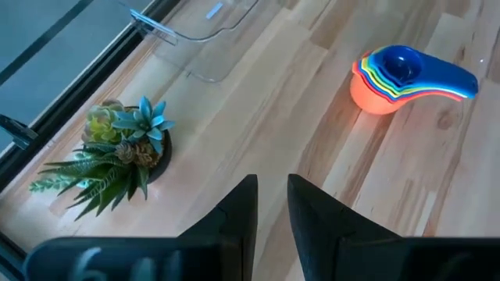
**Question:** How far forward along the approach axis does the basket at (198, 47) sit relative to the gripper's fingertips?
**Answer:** About 346 mm

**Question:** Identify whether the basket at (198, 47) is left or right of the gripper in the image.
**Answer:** Left

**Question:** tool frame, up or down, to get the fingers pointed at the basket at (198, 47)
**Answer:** Up

